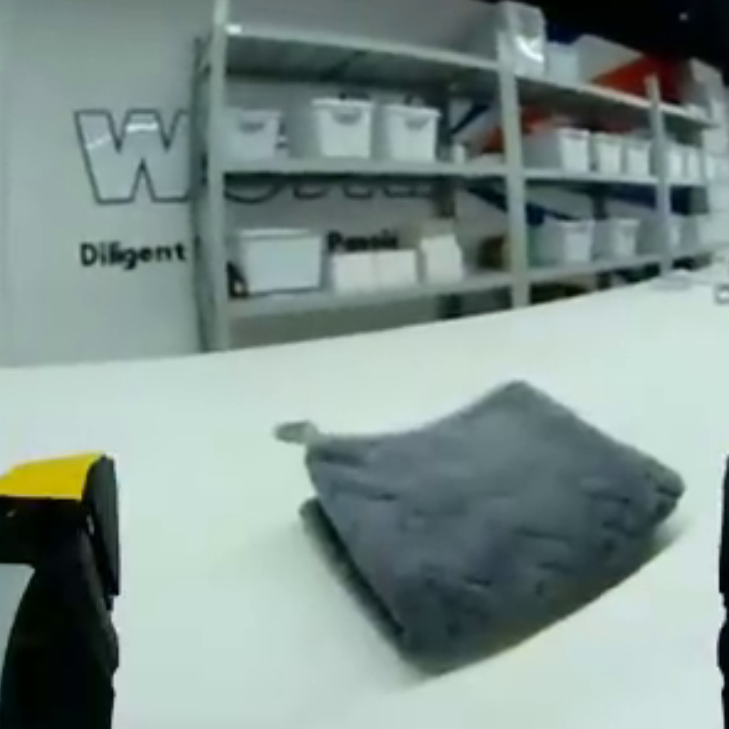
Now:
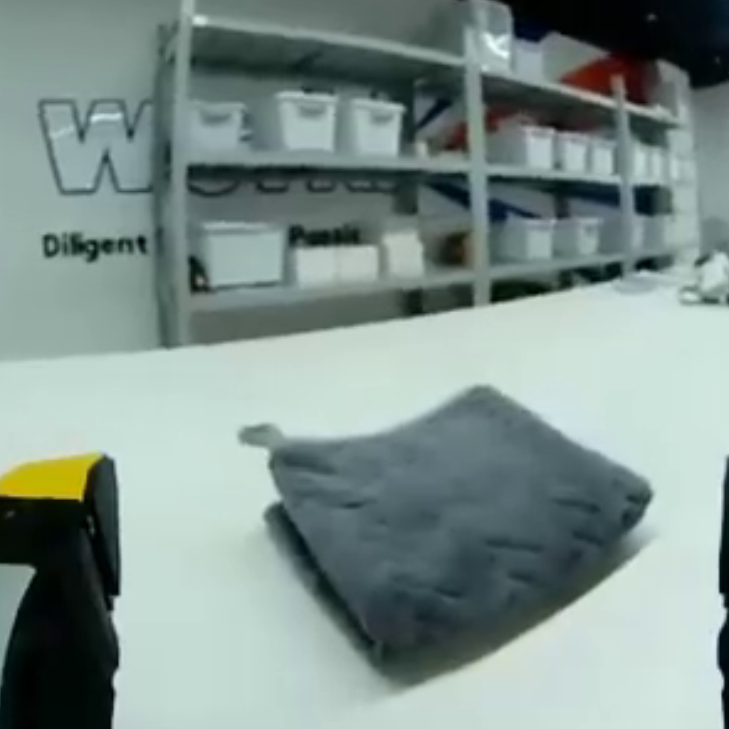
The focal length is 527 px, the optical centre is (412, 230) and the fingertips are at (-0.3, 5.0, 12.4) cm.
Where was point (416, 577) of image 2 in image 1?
[446, 567]
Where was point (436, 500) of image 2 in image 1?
[468, 493]
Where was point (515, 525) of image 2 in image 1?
[545, 516]
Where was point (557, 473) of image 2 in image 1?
[588, 466]
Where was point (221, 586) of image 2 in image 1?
[253, 579]
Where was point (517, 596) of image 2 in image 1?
[546, 585]
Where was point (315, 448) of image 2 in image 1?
[351, 444]
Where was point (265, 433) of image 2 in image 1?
[302, 431]
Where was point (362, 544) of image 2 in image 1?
[393, 536]
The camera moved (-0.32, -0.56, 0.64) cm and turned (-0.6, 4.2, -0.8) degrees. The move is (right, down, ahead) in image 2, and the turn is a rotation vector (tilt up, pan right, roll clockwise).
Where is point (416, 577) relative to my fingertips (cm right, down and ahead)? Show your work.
Match in image 1: (446, 567)
Lens distortion: too large to triangulate
Depth ≈ 19.9 cm
Right of the camera ≈ 0.2 cm
Down from the camera ≈ 15.5 cm
From the fingertips = (right, down, depth) - fingertips = (0.2, 15.5, 19.9) - (-0.3, 5.0, 12.4) = (0.5, 10.5, 7.5) cm
Is that point where the fingertips would close? no
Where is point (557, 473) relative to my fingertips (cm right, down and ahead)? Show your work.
Match in image 1: (588, 466)
Lens distortion: large, but it mostly cancels out here
Without the rotation = (588, 466) rotated by (0.6, -4.2, 0.8) degrees = (542, 457)
Parallax in y = 457 - 473 = -16 px
Pixels from centre = 457 - 230 = 227 px
Depth = (focal length · move down - pixels from centre · move ahead) / parallax = (527 · (-0.56) - 227 · 0.64) / (-16) = (-295.12 - 145.28) / (-16) = -440.4 / (-16) = 27.5 cm
Right of the camera ≈ 8.4 cm
Down from the camera ≈ 14.1 cm
From the fingertips = (right, down, depth) - fingertips = (8.4, 14.1, 27.5) - (-0.3, 5.0, 12.4) = (8.7, 9.1, 15.1) cm
Is that point where the fingertips would close? no
